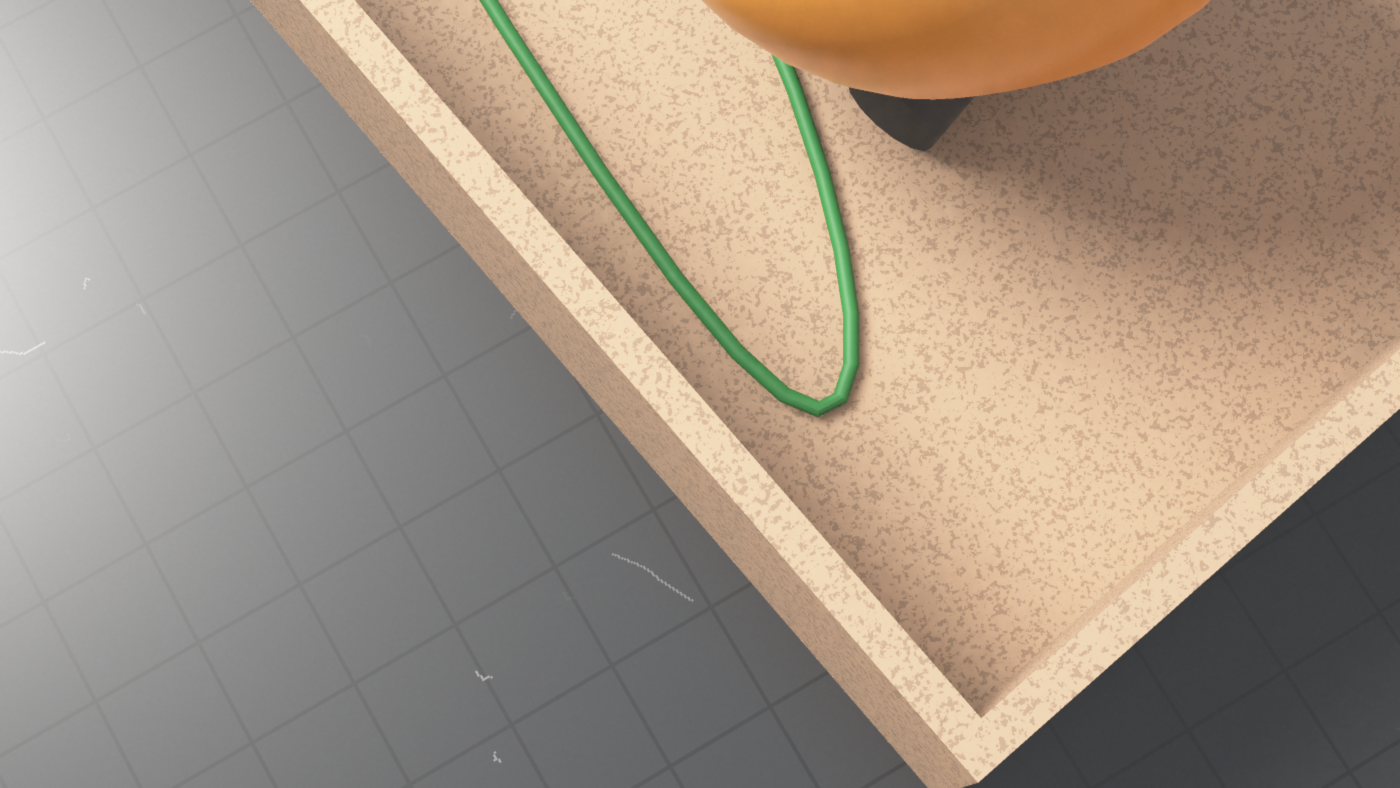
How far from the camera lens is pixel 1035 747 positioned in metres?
0.466

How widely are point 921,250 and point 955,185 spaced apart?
1.8 centimetres

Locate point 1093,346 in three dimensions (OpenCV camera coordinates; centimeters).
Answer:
(9.1, -1.1, 48.3)

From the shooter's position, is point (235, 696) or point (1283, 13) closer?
point (235, 696)

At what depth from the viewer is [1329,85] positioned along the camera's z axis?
497mm

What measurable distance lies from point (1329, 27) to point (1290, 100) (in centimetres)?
2.1

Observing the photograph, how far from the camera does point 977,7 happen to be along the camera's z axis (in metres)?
0.375

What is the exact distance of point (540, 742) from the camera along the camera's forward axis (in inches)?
18.36

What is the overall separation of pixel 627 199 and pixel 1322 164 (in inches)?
6.46

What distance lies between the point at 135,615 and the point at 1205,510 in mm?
239

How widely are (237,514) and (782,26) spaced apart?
17.5cm

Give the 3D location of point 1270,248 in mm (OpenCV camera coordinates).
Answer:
(133, -34, 488)

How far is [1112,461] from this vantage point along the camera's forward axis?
477 millimetres

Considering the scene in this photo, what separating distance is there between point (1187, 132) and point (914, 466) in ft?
0.342

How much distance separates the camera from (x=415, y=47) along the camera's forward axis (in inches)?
19.66

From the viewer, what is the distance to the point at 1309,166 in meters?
0.493

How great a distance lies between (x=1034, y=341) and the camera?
48.3 centimetres

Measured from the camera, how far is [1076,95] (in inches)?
19.55

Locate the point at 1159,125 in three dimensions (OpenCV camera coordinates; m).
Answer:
(0.109, -0.064, 0.495)
